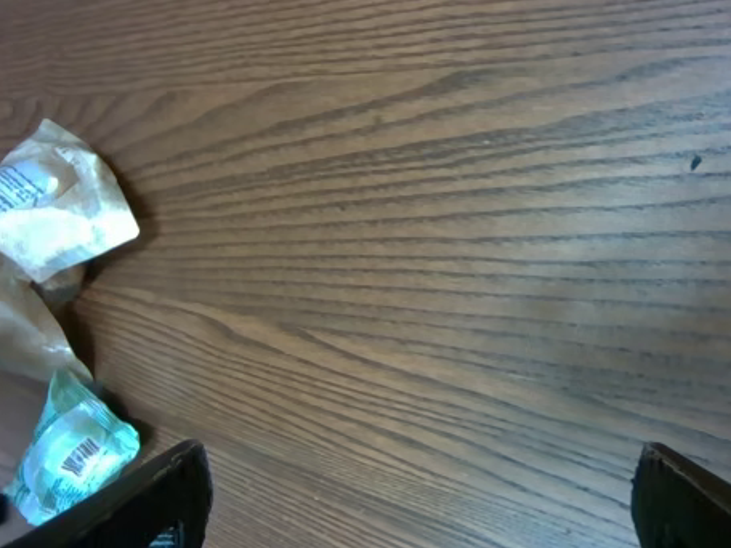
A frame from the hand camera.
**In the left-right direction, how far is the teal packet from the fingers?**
left by 20.4 centimeters

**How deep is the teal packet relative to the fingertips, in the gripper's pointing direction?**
16.7 centimeters

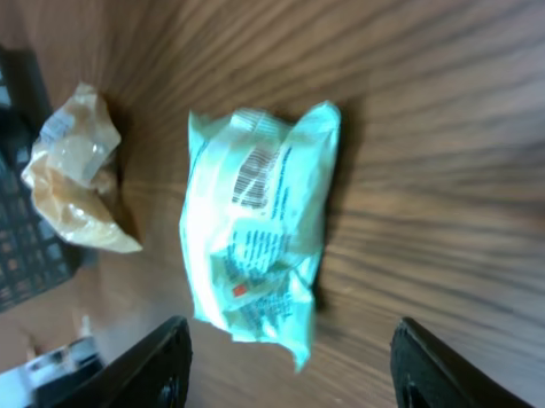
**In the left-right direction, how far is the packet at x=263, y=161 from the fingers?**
left by 0.9 centimeters

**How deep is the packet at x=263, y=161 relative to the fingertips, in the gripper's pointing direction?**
5.4 centimeters

